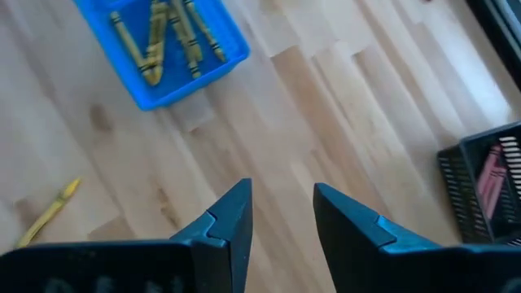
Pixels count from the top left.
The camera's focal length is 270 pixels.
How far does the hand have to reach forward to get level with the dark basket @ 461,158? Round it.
0.16 m
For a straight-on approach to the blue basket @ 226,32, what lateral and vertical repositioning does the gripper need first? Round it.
0.05 m to the left, then 0.07 m up
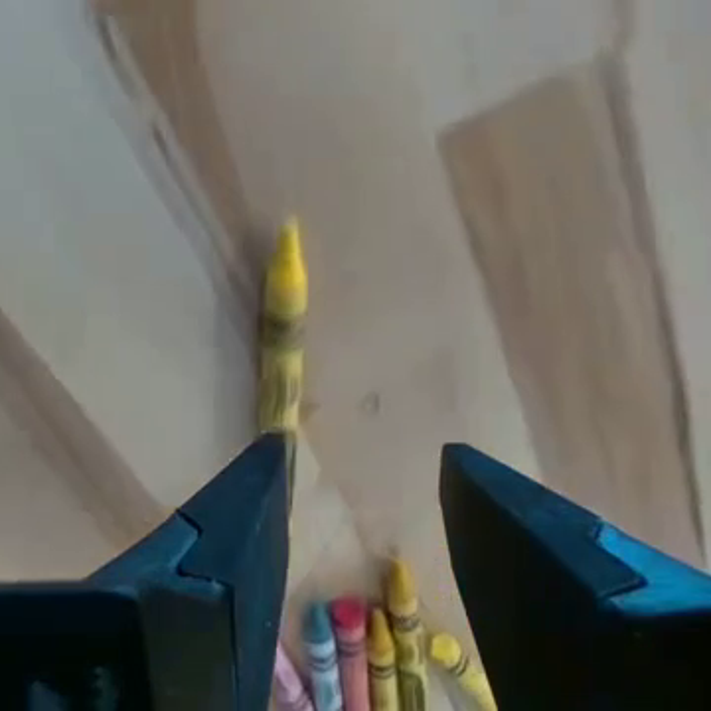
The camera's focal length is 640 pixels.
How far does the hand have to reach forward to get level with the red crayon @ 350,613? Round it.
0.05 m
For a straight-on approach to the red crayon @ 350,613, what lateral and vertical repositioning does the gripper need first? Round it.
0.00 m to the left, then 0.08 m down
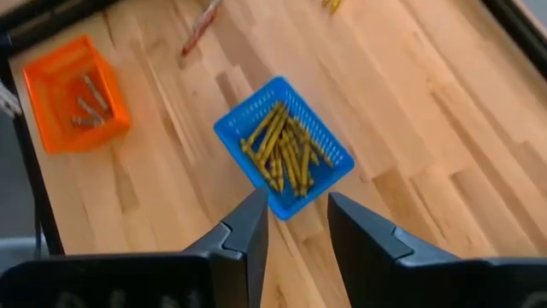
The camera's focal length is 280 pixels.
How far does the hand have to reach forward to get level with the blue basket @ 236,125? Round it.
0.28 m
